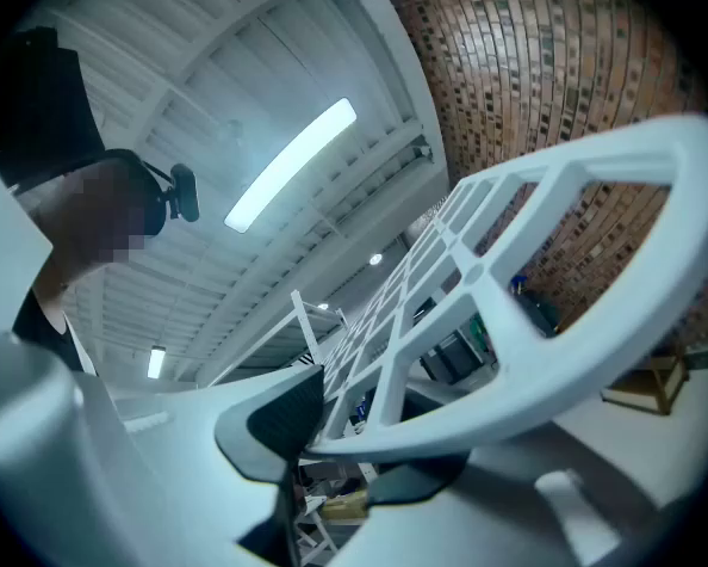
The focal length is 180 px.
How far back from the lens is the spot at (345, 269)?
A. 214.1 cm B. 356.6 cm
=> A
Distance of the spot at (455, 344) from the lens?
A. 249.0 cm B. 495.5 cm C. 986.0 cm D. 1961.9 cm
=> B
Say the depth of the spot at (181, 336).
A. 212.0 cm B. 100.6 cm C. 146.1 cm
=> A
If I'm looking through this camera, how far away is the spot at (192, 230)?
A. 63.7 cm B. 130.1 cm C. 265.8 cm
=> B
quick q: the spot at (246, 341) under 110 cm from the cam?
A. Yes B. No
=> B
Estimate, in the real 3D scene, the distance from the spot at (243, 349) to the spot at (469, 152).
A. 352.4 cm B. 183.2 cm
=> A
